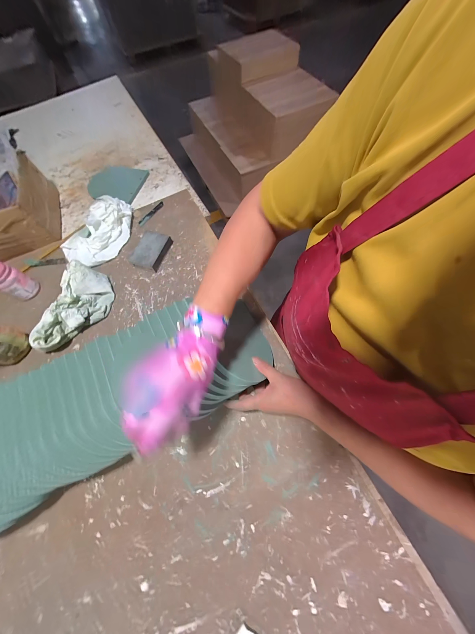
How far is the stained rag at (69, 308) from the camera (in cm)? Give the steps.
Endpoints: (91, 268), (46, 352)
Real size ≈ 20.9 cm
Size in pixels = √((91 − 46)² + (352 − 268)²) = 95 px
Focal length ≈ 210 px
Distance = focal length × real size / size in pixels = 210 × 20.9 / 95 = 46.2 cm
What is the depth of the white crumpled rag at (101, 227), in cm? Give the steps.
Endpoints: (116, 198), (69, 262)
Real size ≈ 20.8 cm
Size in pixels = √((116 − 69)² + (262 − 198)²) = 79 px
Distance = focal length × real size / size in pixels = 210 × 20.8 / 79 = 55.3 cm
